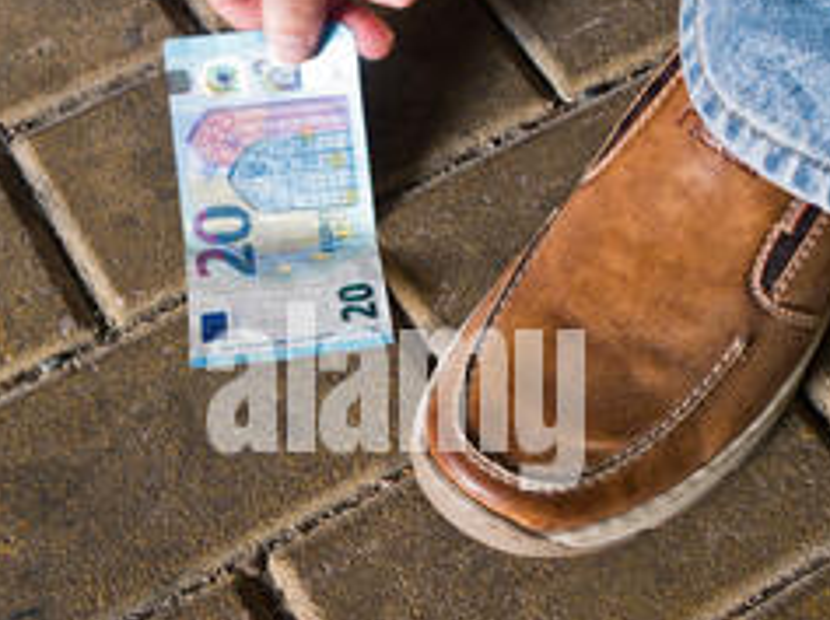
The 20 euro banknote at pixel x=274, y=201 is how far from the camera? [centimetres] Approx. 76.0 centimetres.
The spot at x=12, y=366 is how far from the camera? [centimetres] Approx. 73.3 centimetres.
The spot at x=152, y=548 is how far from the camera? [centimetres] Approx. 70.3 centimetres.
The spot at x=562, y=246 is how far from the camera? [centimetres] Approx. 70.8 centimetres.
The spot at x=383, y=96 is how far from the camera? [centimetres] Approx. 78.1 centimetres.
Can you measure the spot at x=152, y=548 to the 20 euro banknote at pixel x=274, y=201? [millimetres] Approx. 140 millimetres.
